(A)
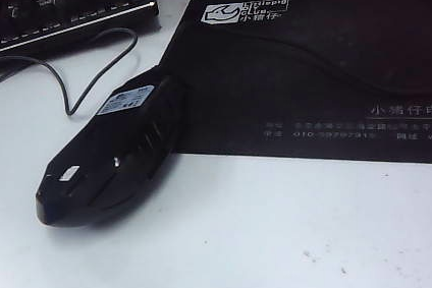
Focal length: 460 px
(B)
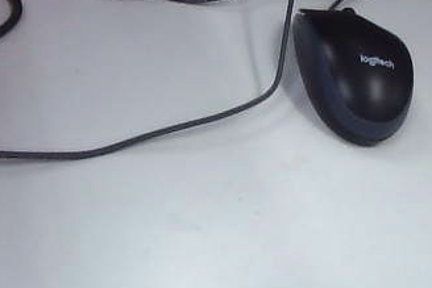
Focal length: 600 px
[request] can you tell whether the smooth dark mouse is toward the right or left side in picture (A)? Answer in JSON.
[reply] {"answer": "left"}
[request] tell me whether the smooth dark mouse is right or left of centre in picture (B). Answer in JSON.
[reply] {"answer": "right"}
